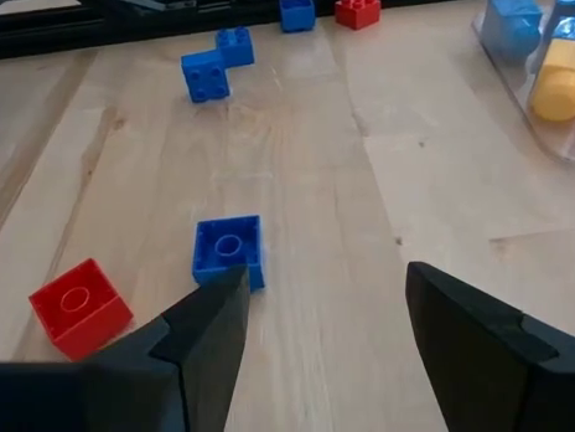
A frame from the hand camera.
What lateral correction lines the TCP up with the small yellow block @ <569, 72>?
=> Right 16.5cm
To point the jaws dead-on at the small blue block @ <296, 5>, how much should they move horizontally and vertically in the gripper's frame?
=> Left 0.6cm, up 10.6cm
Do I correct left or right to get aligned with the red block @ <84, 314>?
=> Left
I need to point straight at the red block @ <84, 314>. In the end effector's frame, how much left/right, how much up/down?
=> Left 10.4cm, down 5.2cm
